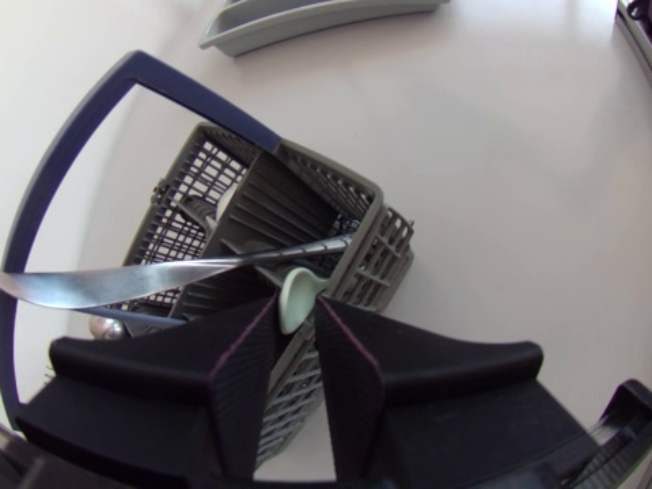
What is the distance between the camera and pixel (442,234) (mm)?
The depth of pixel (442,234) is 223 mm.
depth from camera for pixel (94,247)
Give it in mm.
The camera is separated from pixel (94,247) by 454 mm.
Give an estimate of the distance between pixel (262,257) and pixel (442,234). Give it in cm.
The estimated distance from pixel (442,234) to pixel (262,257) is 14.1 cm.
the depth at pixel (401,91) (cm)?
Pixel (401,91) is at a depth of 26.5 cm.
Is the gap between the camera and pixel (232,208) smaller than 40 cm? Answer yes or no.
Yes.
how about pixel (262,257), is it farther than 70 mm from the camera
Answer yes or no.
Yes.
